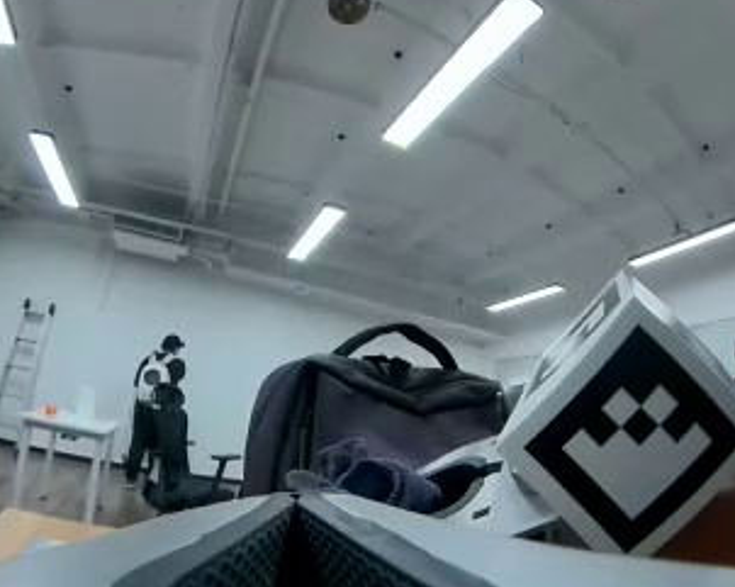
Question: I'd like to know which is nearer the camera: the spot at (62, 37) or the spot at (1, 422).
1. the spot at (62, 37)
2. the spot at (1, 422)
Answer: 1

Question: How much further from the lens than the spot at (315, 79) is the spot at (254, 312)?
1. 7 ft
2. 3 ft
Answer: 1

Question: Relative to the camera, is the spot at (156, 181) nearer than the spot at (193, 132)?
1. No
2. Yes
Answer: 1

